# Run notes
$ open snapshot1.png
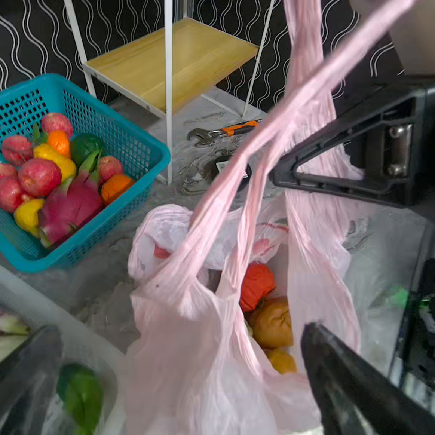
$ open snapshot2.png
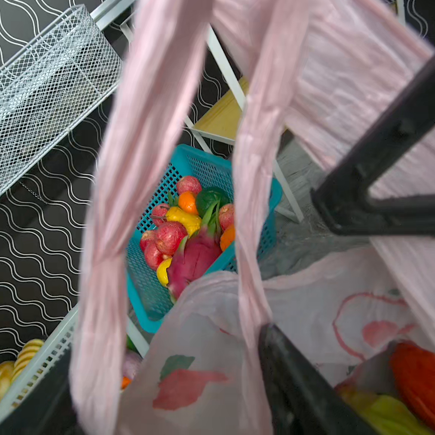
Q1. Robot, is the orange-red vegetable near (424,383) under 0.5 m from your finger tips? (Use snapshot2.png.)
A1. Yes

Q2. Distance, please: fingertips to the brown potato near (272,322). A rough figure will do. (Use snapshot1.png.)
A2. It measures 0.24 m.

